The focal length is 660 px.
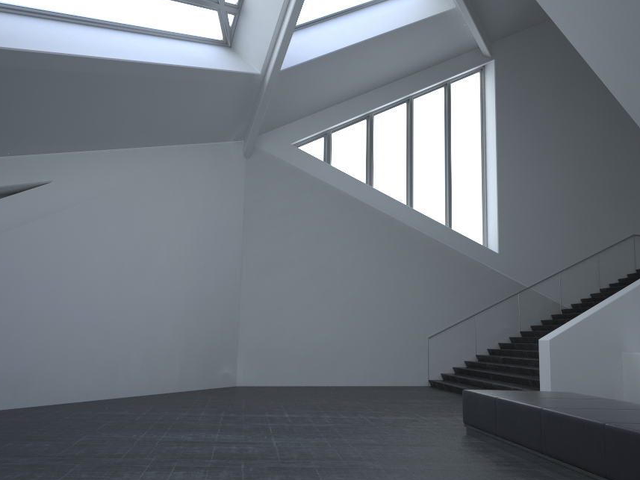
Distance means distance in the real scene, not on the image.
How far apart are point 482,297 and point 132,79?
1156cm

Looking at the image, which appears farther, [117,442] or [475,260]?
[475,260]

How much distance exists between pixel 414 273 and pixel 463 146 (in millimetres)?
4491

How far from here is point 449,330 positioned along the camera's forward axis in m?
18.1

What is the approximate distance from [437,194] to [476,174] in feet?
5.15

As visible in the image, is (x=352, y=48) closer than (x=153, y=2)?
No

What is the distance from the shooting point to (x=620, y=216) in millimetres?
21085

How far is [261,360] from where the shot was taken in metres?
16.0

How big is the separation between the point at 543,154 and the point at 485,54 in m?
3.50

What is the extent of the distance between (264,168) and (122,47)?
5966 millimetres

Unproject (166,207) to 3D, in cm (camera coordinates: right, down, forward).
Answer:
(-316, -66, 1351)

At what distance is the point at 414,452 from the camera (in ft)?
23.7

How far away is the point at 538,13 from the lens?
20246 mm

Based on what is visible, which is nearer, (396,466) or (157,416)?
(396,466)

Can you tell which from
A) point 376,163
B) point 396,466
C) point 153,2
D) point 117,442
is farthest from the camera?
point 376,163

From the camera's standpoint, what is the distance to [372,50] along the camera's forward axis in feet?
54.6

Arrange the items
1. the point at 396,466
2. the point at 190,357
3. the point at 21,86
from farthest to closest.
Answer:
the point at 190,357
the point at 21,86
the point at 396,466

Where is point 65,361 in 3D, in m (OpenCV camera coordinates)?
(-4.24, 2.02, 10.92)

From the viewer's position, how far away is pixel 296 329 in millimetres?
16434

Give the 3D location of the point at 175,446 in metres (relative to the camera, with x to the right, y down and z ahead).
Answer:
(-1.54, 2.22, 7.08)

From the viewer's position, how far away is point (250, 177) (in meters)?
16.5

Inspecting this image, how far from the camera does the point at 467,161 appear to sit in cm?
1983

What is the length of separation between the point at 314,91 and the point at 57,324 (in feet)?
28.8
